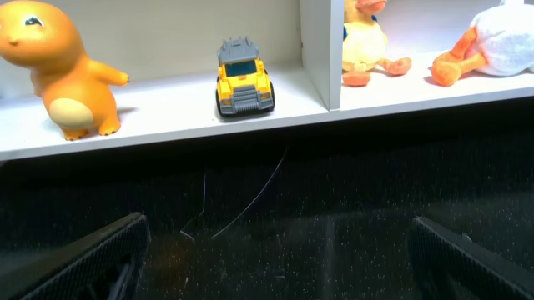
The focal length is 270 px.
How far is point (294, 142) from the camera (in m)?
0.436
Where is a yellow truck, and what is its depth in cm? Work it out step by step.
Position in the image: (245, 92)
Opposite edges: (217, 79), (267, 73)
Apparent span = √((267 - 217)² + (79 - 73)²) = 50 px
Real span ≈ 5.4 cm
Depth = focal length × real span / apparent span = 270 × 5.4 / 50 = 29.2 cm
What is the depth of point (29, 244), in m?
0.315
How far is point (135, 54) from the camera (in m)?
0.438
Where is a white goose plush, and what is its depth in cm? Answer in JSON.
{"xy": [492, 51], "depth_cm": 28.5}
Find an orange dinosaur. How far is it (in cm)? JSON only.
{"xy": [42, 45], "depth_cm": 24.4}
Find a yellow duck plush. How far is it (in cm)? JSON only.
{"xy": [365, 38], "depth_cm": 32.4}
